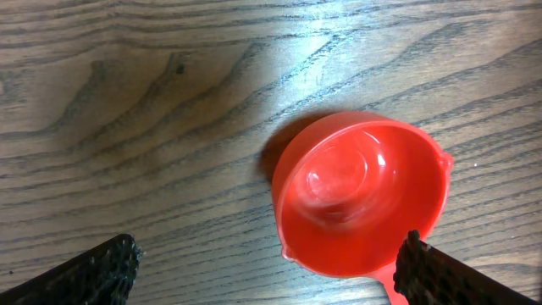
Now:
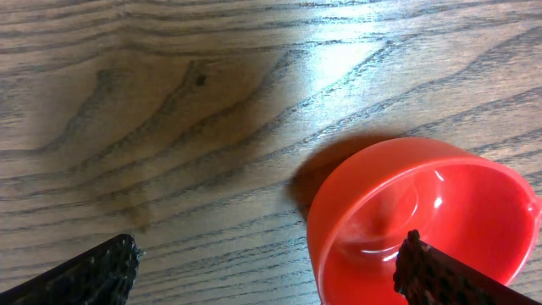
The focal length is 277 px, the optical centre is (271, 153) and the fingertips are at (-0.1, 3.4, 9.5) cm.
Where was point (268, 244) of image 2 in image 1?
[242, 211]
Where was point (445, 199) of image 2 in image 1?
[385, 160]
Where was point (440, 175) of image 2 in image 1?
[376, 139]
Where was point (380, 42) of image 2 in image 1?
[328, 36]
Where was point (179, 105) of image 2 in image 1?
[162, 91]
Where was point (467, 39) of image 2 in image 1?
[397, 33]
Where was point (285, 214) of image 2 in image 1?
[256, 184]
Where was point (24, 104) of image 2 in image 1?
[27, 91]
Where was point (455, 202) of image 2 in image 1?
[392, 162]
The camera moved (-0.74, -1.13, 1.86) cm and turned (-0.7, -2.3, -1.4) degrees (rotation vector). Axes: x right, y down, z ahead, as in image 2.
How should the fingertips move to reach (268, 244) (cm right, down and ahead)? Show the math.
Match in image 1: (242, 211)
Lens distortion: small
Without the rotation = (242, 211) rotated by (0.7, 2.3, 1.4) degrees = (252, 207)
Disparity in y = 207 - 244 = -37 px
Pixels from centre = 207 - 153 = 54 px
Depth = (focal length · move down - pixels from centre · move ahead) / disparity = (277 · (-1.13) - 54 · 1.86) / (-37) = (-313.01 - 100.44) / (-37) = -413.45 / (-37) = 11.2 cm
Right of the camera = (x - centre x) · depth / focal length = (268 - 271) · 11.2 / 277 = -0.1 cm
Down from the camera = (y - centre y) · depth / focal length = (244 - 153) · 11.2 / 277 = 3.7 cm
From the fingertips = (right, down, depth) - fingertips = (-0.1, 3.7, 11.2) - (-0.1, 3.4, 9.5) = (0.0, 0.3, 1.7) cm
Would closing now pinch that exact spot? maybe
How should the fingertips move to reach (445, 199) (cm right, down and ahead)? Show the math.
Match in image 1: (385, 160)
Lens distortion: small
Without the rotation = (385, 160) rotated by (0.7, 2.3, 1.4) degrees = (398, 160)
Disparity in x = 398 - 445 = -47 px
Pixels from centre = 398 - 271 = 127 px
Depth = (focal length · move right - pixels from centre · move ahead) / disparity = (277 · (-0.74) - 127 · 1.86) / (-47) = (-204.98 - 236.22) / (-47) = -441.2 / (-47) = 9.4 cm
Right of the camera = (x - centre x) · depth / focal length = (445 - 271) · 9.4 / 277 = 5.9 cm
Down from the camera = (y - centre y) · depth / focal length = (199 - 153) · 9.4 / 277 = 1.6 cm
From the fingertips = (right, down, depth) - fingertips = (5.9, 1.6, 9.4) - (-0.1, 3.4, 9.5) = (6.0, -1.8, -0.1) cm
Would closing now pinch that exact spot? no
